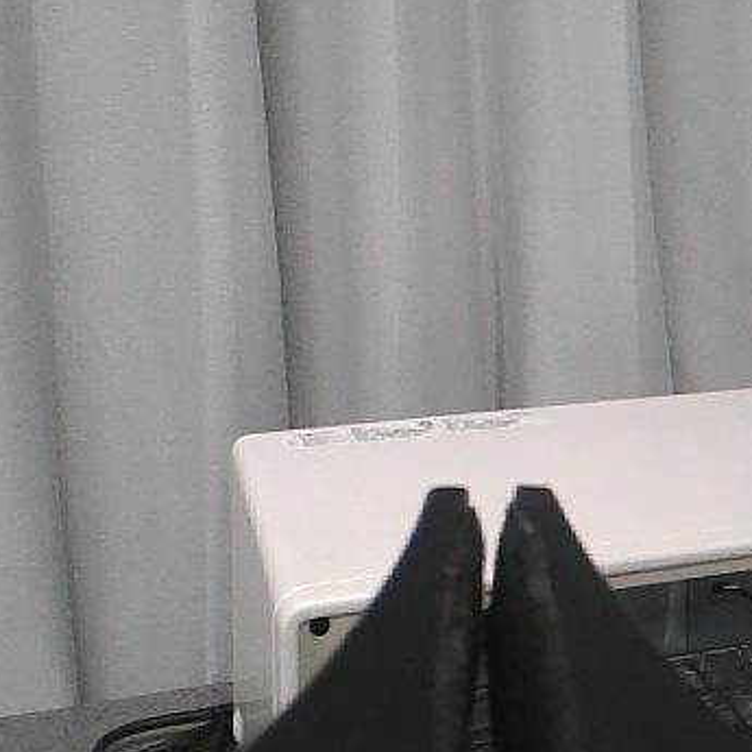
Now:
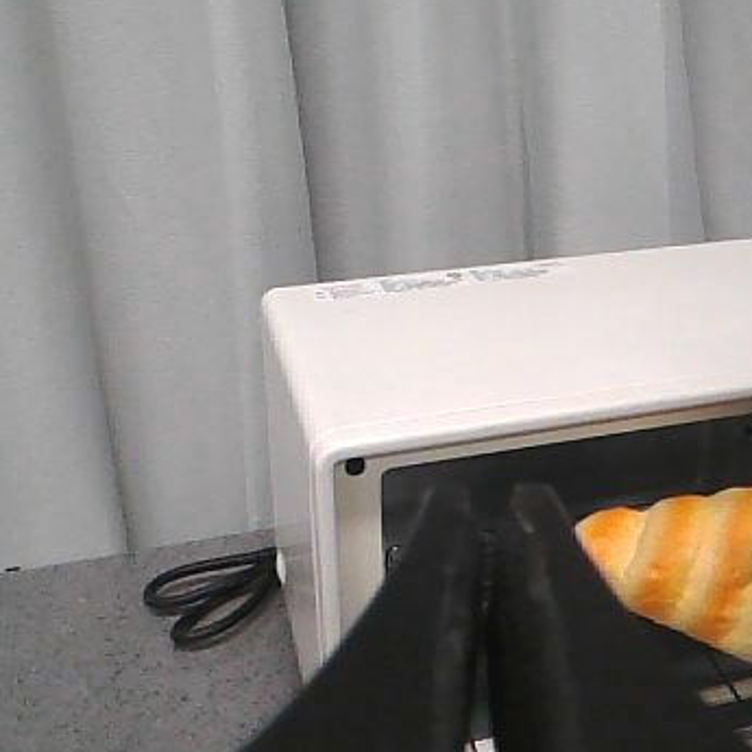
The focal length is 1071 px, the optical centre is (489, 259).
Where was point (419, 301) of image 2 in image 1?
[390, 451]
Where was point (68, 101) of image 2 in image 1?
[52, 244]
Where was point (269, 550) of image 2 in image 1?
[225, 706]
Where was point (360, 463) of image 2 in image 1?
[325, 622]
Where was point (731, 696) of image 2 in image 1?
out of view
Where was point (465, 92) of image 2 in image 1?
[441, 242]
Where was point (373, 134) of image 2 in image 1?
[350, 280]
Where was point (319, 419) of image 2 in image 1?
[285, 575]
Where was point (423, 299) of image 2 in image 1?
[394, 449]
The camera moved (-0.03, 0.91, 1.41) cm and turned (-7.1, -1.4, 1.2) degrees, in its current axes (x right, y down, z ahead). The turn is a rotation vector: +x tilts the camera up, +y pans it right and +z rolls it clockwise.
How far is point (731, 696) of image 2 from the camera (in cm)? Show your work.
Same point in image 1: out of view, so can't triangulate
Estimated depth ≈ 49.9 cm
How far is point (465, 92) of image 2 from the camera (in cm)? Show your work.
Same point in image 1: (441, 242)
Lens distortion: small
With the camera's turn undone = (441, 242) rotated by (7.1, 1.4, -1.2) degrees = (465, 109)
Disparity in y = 109 - 92 = 17 px
Pixels from centre = 109 - 259 = -150 px
Depth = (focal length · move down - pixels from centre · move ahead) / disparity = (1071 · 0.91 - (-150) · 1.41) / 17 = (974.61 - (-211.5)) / 17 = 1186.11 / 17 = 69.8 cm
